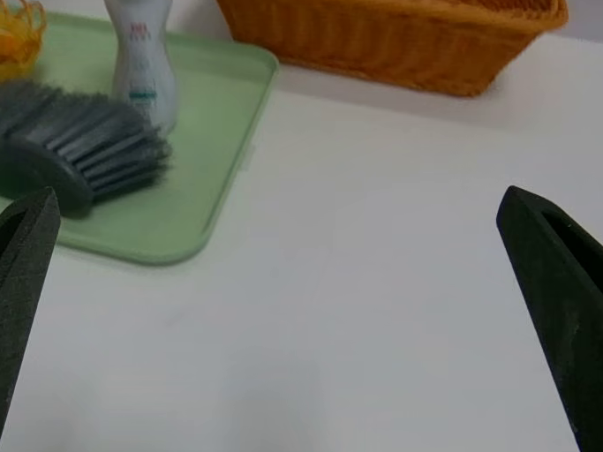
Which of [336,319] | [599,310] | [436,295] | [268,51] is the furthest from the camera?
[268,51]

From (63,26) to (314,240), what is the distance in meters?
0.341

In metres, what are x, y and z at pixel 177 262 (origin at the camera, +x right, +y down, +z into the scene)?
(-0.075, 0.022, 0.336)

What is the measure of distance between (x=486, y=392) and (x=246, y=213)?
0.174 meters

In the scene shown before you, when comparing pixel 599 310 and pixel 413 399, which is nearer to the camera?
pixel 599 310

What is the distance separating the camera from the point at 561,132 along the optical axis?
19.47 inches

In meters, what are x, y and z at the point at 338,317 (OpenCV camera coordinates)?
(0.020, 0.051, 0.324)

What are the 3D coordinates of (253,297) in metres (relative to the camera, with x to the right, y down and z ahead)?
(-0.028, 0.040, 0.325)

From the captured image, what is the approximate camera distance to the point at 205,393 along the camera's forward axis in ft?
0.913

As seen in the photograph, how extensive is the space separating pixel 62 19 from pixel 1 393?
51.7cm

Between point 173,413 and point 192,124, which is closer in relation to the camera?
point 173,413

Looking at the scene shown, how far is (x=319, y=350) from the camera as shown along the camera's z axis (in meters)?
0.307

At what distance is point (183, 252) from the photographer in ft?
1.096

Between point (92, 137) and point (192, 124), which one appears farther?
point (192, 124)

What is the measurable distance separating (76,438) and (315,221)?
0.196 meters

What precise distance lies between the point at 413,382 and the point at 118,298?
0.163 metres

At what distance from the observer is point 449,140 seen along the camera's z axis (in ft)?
1.529

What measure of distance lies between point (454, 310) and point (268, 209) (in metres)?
0.129

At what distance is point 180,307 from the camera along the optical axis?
1.026 feet

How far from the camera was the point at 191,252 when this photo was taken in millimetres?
338

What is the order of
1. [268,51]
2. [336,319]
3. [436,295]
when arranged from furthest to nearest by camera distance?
1. [268,51]
2. [436,295]
3. [336,319]

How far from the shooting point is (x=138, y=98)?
0.387 meters

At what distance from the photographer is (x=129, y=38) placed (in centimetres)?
35.5
